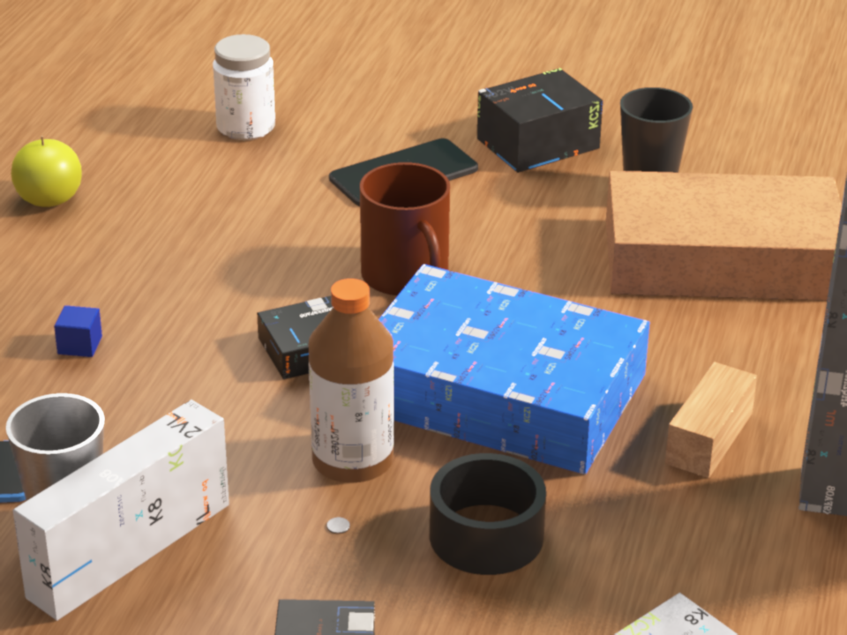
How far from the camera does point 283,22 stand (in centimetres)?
231.3

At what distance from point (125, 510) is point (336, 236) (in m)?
0.507

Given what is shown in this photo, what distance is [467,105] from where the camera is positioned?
2.154 m

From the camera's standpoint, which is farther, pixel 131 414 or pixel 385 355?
pixel 131 414

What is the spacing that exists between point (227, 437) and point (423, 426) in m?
0.167

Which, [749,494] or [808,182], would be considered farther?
[808,182]

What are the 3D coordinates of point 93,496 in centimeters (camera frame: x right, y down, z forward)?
(-24.6, 13.4, 147.3)

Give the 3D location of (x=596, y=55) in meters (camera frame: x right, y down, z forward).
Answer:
(0.198, -0.299, 2.253)

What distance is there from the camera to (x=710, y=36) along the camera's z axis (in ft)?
7.523

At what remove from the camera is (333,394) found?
1.580m

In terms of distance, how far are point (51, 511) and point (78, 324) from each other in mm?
326

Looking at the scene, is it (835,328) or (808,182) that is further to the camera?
(808,182)

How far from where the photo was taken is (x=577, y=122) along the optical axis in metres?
2.043

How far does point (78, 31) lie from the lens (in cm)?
229.0

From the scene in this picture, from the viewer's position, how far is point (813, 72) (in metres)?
2.223

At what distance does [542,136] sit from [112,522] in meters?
0.725

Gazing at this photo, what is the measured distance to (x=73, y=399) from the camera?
1.548m
